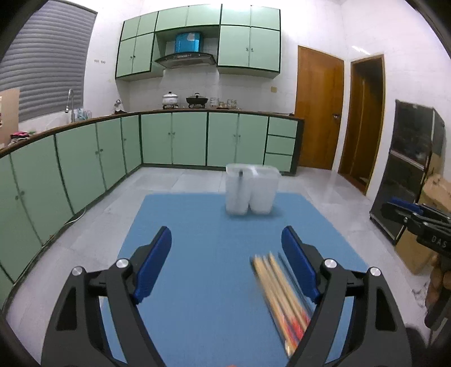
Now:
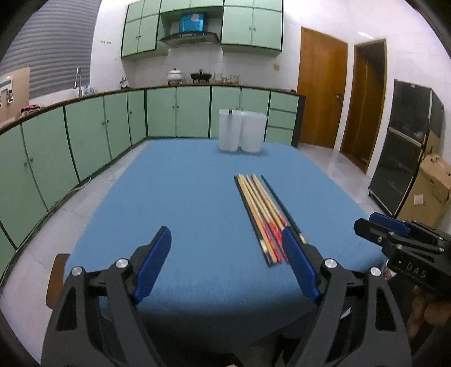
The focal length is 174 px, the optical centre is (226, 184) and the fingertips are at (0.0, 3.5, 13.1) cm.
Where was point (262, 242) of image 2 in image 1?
[285, 344]
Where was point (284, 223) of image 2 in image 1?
[305, 317]
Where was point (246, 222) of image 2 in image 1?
[264, 312]
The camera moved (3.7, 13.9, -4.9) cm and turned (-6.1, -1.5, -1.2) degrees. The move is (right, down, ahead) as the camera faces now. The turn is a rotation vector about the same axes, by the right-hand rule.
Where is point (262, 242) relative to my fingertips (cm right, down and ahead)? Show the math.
Same point in image 1: (285, 344)
Lens distortion: too large to triangulate
Estimated depth ~ 23.5 cm
Right of the camera ~ 5.0 cm
Down from the camera ~ 8.2 cm
Offset = (right, down, depth) - fingertips = (5.0, 8.2, 23.5) - (0.0, 3.5, 13.1) = (5.0, 4.7, 10.4) cm
If I closed now, would that point be between the fingertips? no
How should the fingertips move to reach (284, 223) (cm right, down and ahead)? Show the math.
Same point in image 1: (305, 317)
Lens distortion: too large to triangulate
Estimated depth ~ 27.3 cm
Right of the camera ~ 9.7 cm
Down from the camera ~ 6.4 cm
Offset = (right, down, depth) - fingertips = (9.7, 6.4, 27.3) - (0.0, 3.5, 13.1) = (9.7, 2.9, 14.2) cm
If I closed now, would that point be between the fingertips? no
